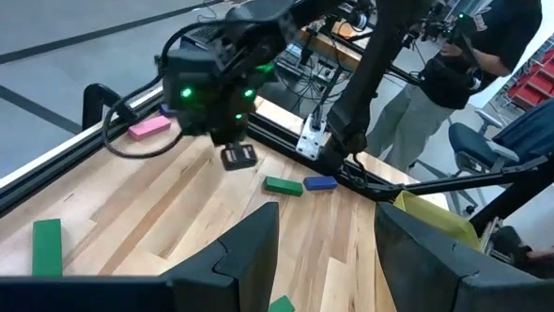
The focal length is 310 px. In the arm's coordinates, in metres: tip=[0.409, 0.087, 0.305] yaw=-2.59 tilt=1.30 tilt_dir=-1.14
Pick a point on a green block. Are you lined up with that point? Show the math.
Green block: pixel (47, 266)
Where the gripper would land if lowered straight down: below the picture
Gap right in the picture: about -0.182 m
Gap up in the picture: about 0.114 m
Picture right, in the arm's axes = (cos(yaw), sin(yaw)) = (cos(-2.59), sin(-2.59)) = (-0.852, -0.524)
Picture up, in the arm's axes = (-sin(yaw), cos(yaw)) = (0.524, -0.852)
Move = gap right * picture right + gap up * picture up = -0.182 * (-0.852, -0.524) + 0.114 * (0.524, -0.852) = (0.215, -0.002) m
Target = tip + move = (0.409, 0.087) + (0.215, -0.002) = (0.624, 0.085) m
Distance to move = sqrt(0.215^2 + (-0.002)^2) = 0.215 m
Lined up (within 0.02 m)? 0.215 >= 0.02, so no
